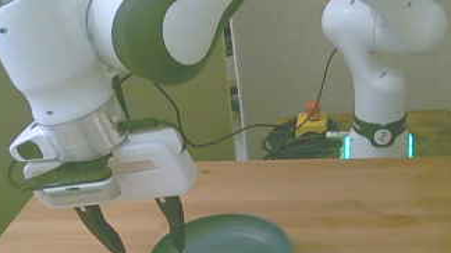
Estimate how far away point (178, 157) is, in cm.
60.8
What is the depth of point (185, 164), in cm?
62.0
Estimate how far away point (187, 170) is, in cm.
62.1
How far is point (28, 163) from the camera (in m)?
0.617
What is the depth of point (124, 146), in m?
0.596
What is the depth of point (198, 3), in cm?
52.8
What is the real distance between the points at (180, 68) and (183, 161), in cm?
12.1
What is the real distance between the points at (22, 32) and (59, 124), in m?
0.095
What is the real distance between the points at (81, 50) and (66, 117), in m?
0.069
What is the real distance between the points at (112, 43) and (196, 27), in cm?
8.7
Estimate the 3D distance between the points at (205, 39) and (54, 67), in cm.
14.7
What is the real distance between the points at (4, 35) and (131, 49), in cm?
11.5
